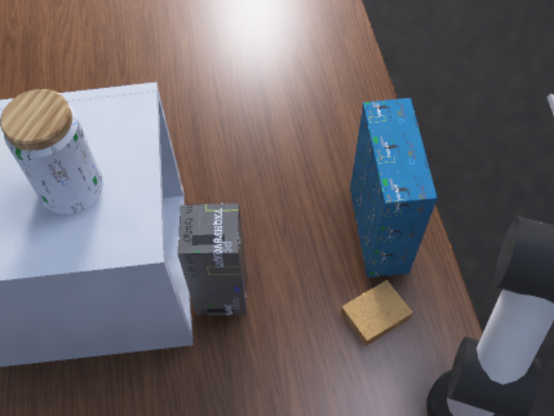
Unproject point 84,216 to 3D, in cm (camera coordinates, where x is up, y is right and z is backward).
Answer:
(-1.0, -21.6, -72.0)

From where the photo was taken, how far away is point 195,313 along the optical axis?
3.055 feet

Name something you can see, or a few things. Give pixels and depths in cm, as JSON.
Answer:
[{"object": "box", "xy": [213, 257], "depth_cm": 77.7}, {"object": "jar", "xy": [52, 150], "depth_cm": 62.7}]

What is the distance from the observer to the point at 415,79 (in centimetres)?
220.3

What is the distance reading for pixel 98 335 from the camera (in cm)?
83.6

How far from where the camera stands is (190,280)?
2.726ft

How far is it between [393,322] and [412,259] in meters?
0.093

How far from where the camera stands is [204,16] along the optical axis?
125.4cm

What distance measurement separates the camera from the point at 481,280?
1.812 metres

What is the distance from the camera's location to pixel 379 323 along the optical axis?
0.897m

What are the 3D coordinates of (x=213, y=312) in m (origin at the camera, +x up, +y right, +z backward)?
(-0.149, -0.091, -0.919)

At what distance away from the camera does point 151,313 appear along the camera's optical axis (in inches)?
31.35
